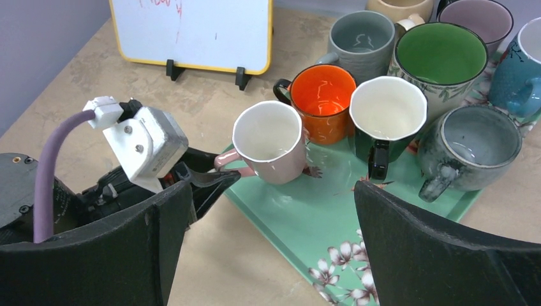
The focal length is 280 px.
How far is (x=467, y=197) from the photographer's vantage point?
0.353m

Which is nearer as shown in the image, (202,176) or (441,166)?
(202,176)

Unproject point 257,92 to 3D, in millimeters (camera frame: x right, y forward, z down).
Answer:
(-33, 496, -116)

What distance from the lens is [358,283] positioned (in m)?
0.340

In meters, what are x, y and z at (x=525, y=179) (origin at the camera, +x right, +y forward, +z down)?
(0.326, 0.358, 0.029)

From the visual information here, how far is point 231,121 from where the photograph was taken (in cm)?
48.0

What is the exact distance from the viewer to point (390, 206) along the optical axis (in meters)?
0.104

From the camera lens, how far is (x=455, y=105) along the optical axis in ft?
1.108

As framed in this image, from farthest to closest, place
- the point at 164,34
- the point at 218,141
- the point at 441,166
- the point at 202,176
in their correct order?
the point at 164,34
the point at 218,141
the point at 441,166
the point at 202,176

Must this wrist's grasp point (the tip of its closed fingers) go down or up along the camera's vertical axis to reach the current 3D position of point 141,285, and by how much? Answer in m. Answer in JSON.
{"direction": "down", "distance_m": 0.029}

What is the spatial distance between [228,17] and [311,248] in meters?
0.378

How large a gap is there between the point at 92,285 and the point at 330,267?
1.071 ft

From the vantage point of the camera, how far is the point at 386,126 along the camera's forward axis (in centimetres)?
31.3

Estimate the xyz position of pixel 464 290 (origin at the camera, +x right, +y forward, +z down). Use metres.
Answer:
(0.044, 0.064, 0.031)

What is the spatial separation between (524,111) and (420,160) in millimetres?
134

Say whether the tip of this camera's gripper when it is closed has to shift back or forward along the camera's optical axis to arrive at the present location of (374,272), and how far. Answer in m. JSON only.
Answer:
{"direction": "back", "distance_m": 0.030}

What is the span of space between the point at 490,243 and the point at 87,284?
0.320 ft

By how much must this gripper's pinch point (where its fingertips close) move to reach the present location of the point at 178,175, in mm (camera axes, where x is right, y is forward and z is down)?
(-87, 101, 1)

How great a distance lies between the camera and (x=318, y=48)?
1.681 ft

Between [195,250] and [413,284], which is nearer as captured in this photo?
[413,284]

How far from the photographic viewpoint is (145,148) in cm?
19.6

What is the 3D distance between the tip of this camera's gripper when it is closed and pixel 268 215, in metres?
0.256

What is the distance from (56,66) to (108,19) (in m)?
0.167

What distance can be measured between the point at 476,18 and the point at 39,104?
81.8 centimetres

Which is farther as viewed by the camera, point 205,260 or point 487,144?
point 205,260

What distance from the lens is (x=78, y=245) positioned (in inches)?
2.57

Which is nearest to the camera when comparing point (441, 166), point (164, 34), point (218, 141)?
point (441, 166)
